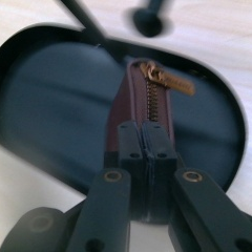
The vector from the surface at 193,136 to the surface at 227,183 has a length of 50 mm.
The vector from the surface at 31,167 to the brown zip pouch at 142,100 has a length of 182 mm.
The vector from the surface at 199,148 to the surface at 21,73 has a length of 235 mm.
The vector from the surface at 72,90 to the surface at 128,143 has a length of 191 mm.
